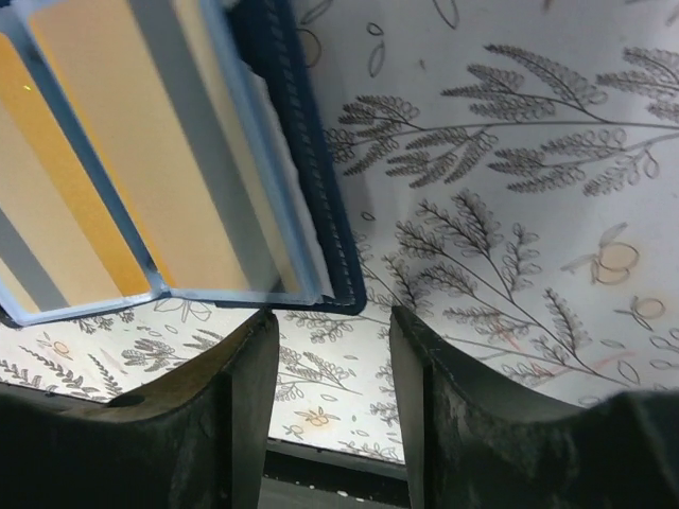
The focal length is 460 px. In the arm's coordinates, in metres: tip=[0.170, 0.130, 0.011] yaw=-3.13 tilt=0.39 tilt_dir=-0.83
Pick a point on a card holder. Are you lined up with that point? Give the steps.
Card holder: at (83, 161)
Spot straight below the gripper: (340, 300)
Gap right in the image ≈ -0.072 m
Gap up in the image ≈ 0.050 m
Image right, in the arm's axes = (cos(yaw), sin(yaw)) = (cos(-3.13), sin(-3.13)) = (-1.000, -0.012)
Image up, in the arm's axes = (-sin(yaw), cos(yaw)) = (0.012, -1.000)
Move = gap right × image right + gap up × image up = -0.072 × (-1.000, -0.012) + 0.050 × (0.012, -1.000) = (0.073, -0.049) m
Goal = tip + move = (0.170, 0.130) + (0.073, -0.049) = (0.243, 0.081) m
Length of the move = √(0.073² + (-0.049)²) = 0.088 m
Lined up (within 0.02 m)? 0.088 ≥ 0.02, so no
